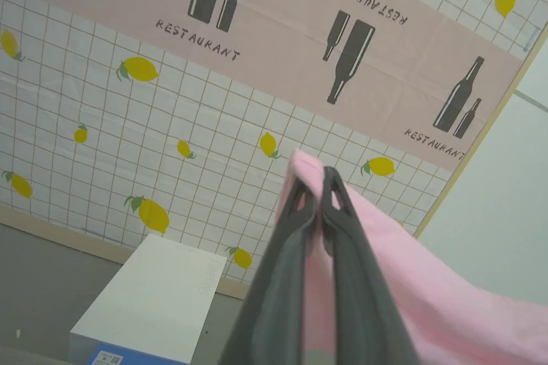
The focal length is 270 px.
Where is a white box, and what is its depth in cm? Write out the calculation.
Position in the image: (143, 317)
Edge pixels: (100, 293), (201, 329)
Span in the image = sqrt((201 - 100)**2 + (329 - 293)**2) = 107 px
True span ~ 21.5 cm
Depth = focal length * true span / span in the image = 270 * 21.5 / 107 = 54.3 cm
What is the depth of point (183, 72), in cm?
57.3
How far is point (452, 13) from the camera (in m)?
0.561
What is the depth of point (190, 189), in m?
0.671
